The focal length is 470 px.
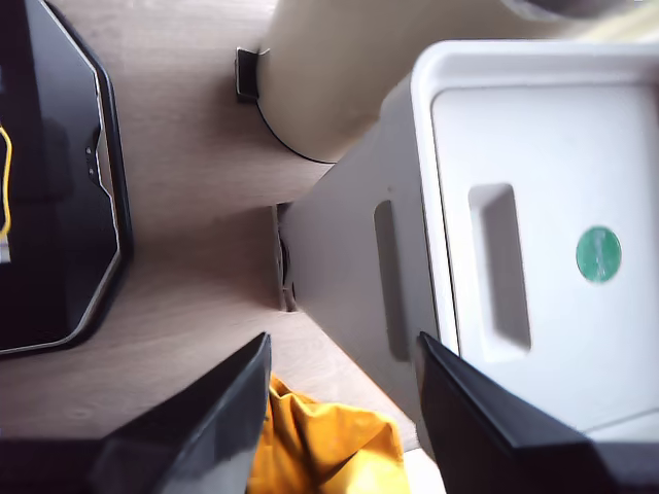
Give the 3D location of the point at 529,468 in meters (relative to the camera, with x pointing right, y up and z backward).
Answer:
(0.029, -0.033, -0.070)

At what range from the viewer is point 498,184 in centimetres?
27.7

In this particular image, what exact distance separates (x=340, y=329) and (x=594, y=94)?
0.964ft

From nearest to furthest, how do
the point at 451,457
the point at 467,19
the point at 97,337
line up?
1. the point at 451,457
2. the point at 467,19
3. the point at 97,337

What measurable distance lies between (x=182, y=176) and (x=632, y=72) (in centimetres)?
71.3

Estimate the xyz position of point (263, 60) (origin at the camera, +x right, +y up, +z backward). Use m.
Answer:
(-0.125, 0.323, -0.810)

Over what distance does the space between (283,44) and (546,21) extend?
446 millimetres

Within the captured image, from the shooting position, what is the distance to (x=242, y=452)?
0.340 feet

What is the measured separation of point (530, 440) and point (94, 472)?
2.53 inches

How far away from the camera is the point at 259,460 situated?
87.0cm

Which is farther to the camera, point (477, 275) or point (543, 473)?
point (477, 275)

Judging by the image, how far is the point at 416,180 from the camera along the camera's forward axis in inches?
9.80

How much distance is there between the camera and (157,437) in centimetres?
7.8

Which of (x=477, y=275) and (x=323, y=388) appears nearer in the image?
(x=477, y=275)

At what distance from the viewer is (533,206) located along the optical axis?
0.284 metres

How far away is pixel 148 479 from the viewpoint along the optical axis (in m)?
0.065

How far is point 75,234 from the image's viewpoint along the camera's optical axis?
2.278ft
